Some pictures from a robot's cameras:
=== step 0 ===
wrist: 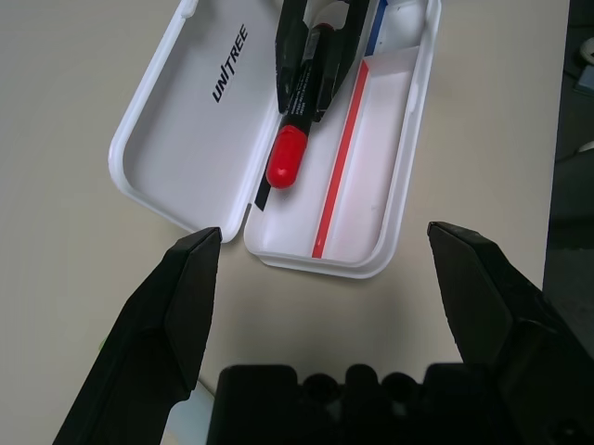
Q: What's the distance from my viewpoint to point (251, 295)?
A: 20.6 cm.
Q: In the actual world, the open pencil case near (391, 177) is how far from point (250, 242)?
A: That's roughly 9.3 cm.
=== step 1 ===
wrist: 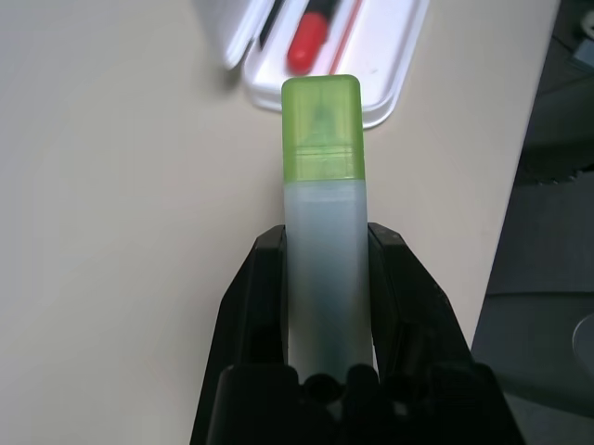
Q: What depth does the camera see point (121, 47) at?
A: 23.1 cm or so.
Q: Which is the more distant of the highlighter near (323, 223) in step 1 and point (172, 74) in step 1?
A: Point (172, 74) in step 1 is the farther one.
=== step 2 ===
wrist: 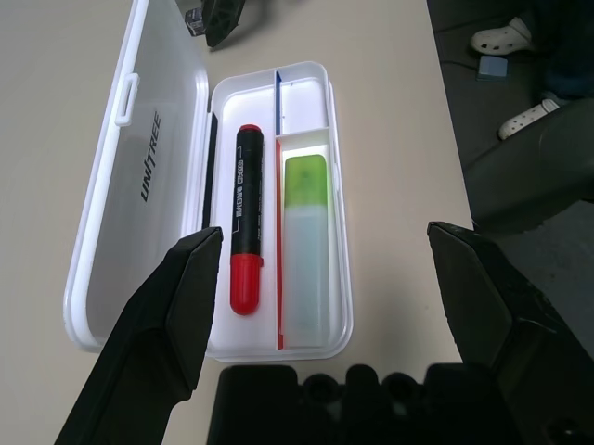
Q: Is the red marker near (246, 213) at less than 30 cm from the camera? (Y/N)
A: Y.
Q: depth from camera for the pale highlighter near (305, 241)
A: 21.8 cm or so.
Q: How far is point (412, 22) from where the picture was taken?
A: 28.6 cm or so.
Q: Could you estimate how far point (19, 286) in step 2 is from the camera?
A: 24.0 cm.
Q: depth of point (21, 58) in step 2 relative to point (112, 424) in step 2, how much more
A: Looks like 27.5 cm.
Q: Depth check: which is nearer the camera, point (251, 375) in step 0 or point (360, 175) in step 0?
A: Point (251, 375) in step 0 is nearer.
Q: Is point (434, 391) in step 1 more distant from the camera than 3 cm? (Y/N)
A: Y.
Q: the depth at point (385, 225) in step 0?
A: 20.4 cm or so.
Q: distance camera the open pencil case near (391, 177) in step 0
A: It's roughly 22.0 cm from the lens.
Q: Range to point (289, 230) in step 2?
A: That's 22.2 cm.
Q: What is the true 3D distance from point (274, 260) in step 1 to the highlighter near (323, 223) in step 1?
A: roughly 1.8 cm
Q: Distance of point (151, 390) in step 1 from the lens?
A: Its depth is about 16.6 cm.
